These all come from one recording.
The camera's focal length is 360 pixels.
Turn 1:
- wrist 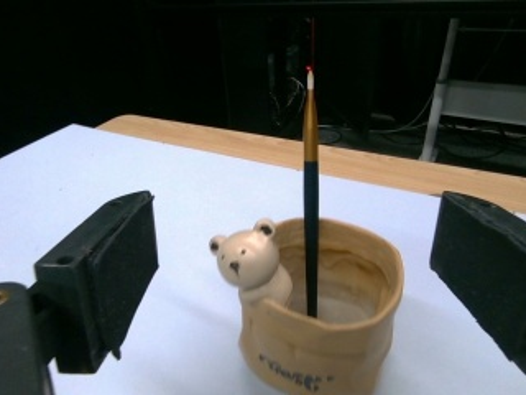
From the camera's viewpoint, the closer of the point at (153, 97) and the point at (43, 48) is the point at (43, 48).
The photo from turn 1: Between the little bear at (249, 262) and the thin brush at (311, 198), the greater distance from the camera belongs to the thin brush.
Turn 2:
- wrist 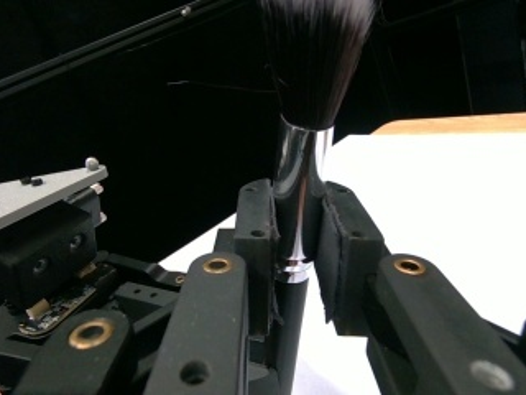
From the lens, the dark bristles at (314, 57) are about 7.2 centimeters away.
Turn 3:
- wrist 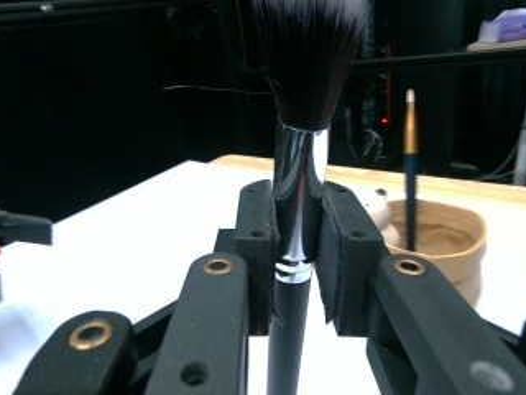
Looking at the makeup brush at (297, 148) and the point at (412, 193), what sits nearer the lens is the makeup brush at (297, 148).
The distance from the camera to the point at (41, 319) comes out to 33.0 centimeters.
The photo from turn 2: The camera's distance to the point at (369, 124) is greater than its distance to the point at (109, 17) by 50.1 centimeters.
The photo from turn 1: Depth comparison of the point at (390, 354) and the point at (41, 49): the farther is the point at (41, 49).
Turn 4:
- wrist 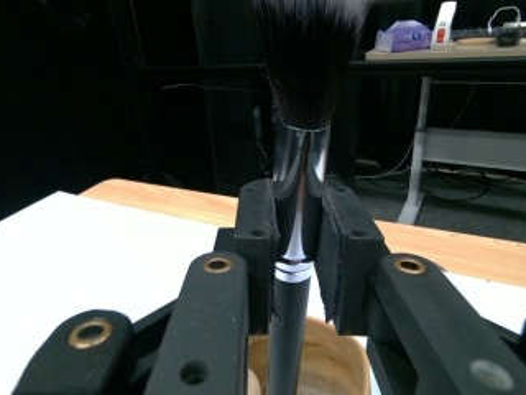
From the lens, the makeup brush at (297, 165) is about 8.9 centimeters away.
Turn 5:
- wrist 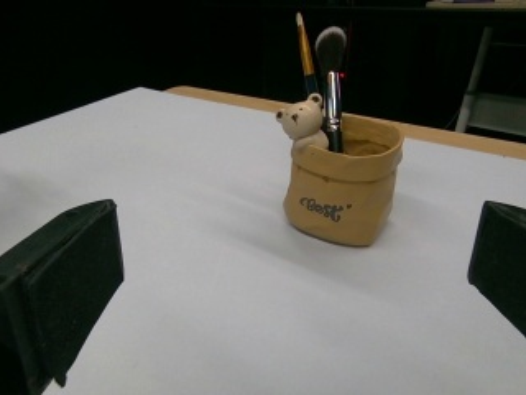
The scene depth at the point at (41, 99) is 114.3 centimeters.
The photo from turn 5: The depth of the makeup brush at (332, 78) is 27.0 centimeters.
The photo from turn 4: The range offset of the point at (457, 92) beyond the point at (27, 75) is 30.3 centimeters.
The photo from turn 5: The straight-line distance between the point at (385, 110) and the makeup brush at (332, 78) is 159.7 centimeters.
